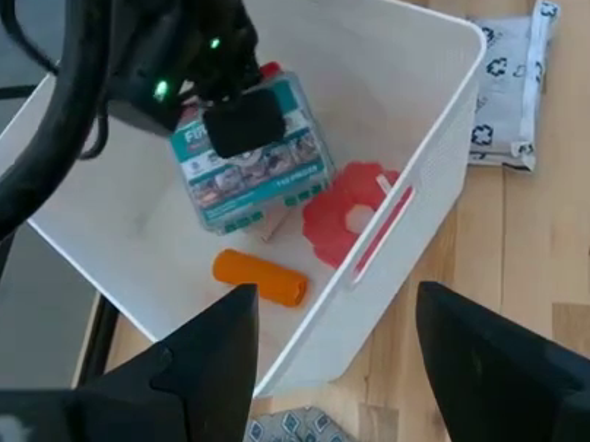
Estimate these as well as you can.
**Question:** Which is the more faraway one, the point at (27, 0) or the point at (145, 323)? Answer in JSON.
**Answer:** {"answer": "point at (27, 0)"}

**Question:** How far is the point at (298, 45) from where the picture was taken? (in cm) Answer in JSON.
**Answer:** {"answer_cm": 49.2}

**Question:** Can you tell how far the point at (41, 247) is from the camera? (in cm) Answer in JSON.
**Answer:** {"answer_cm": 188.8}

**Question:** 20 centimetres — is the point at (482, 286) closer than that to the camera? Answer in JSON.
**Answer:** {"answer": false}

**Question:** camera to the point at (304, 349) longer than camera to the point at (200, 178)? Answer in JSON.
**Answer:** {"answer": false}

